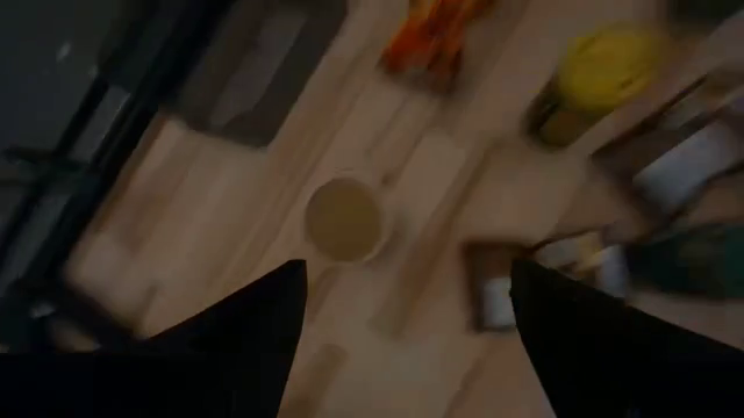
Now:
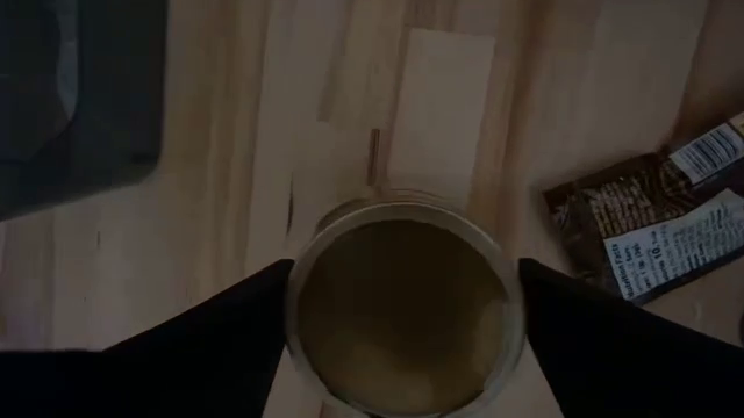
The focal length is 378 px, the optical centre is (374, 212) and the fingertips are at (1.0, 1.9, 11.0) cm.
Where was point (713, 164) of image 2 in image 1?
[555, 261]
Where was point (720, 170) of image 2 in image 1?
[558, 266]
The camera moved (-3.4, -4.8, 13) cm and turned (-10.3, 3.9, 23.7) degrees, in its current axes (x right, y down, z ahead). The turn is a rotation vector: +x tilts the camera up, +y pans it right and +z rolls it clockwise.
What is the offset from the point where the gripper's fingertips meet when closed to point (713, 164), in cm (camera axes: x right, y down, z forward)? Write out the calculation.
Same point in image 1: (555, 261)
Lens distortion: small
With the camera's turn undone = (555, 261) rotated by (10.3, -3.9, -23.7) degrees = (517, 124)
Disparity in x = 517 - 713 = -196 px
Pixels from centre = 517 - 374 = 143 px
Depth = (focal length × move right - pixels from centre × move ahead) / disparity = (378 × (-3.4) - 143 × 13) / (-196) = (-1285.2 - 1859) / (-196) = -3144.2 / (-196) = 16.0 cm
Right of the camera ≈ 14.5 cm
Down from the camera ≈ -2.1 cm
From the fingertips = (right, down, depth) - fingertips = (14.5, -2.1, 16.0) - (1.0, 1.9, 11.0) = (13.5, -4.0, 5.0) cm
Between the fingers? no
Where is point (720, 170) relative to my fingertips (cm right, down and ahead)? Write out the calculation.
Same point in image 1: (558, 266)
Lens distortion: small
With the camera's turn undone = (558, 266) rotated by (10.3, -3.9, -23.7) degrees = (521, 128)
Disparity in x = 521 - 720 = -199 px
Pixels from centre = 521 - 374 = 147 px
Depth = (focal length × move right - pixels from centre × move ahead) / disparity = (378 × (-3.4) - 147 × 13) / (-199) = (-1285.2 - 1911) / (-199) = -3196.2 / (-199) = 16.1 cm
Right of the camera ≈ 14.9 cm
Down from the camera ≈ -1.8 cm
From the fingertips = (right, down, depth) - fingertips = (14.9, -1.8, 16.1) - (1.0, 1.9, 11.0) = (13.9, -3.7, 5.1) cm
Between the fingers? no
